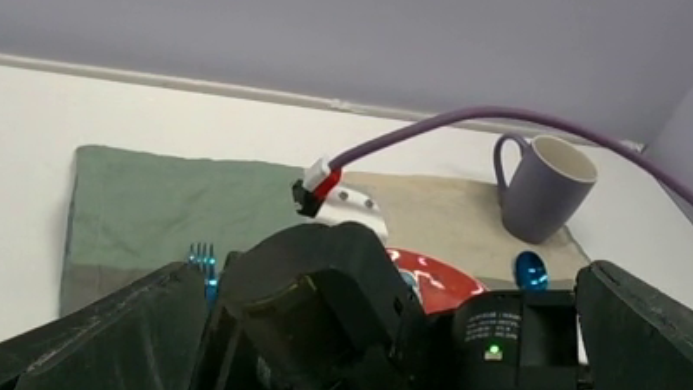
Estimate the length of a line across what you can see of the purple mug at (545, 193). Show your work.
Physical span ≈ 11.5 cm
Opposite edges: (545, 136), (545, 240)
Apparent span = 240 - 136 = 104 px
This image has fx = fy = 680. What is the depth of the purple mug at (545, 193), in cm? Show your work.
Depth = focal length · physical span / apparent span = 680 · 11.5 / 104 = 75.2 cm
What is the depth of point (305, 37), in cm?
78.0
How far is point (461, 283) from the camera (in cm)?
63.9
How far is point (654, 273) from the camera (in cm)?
82.4
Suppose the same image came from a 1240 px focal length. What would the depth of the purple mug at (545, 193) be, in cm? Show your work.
Depth = focal length · physical span / apparent span = 1240 · 11.5 / 104 = 137.1 cm
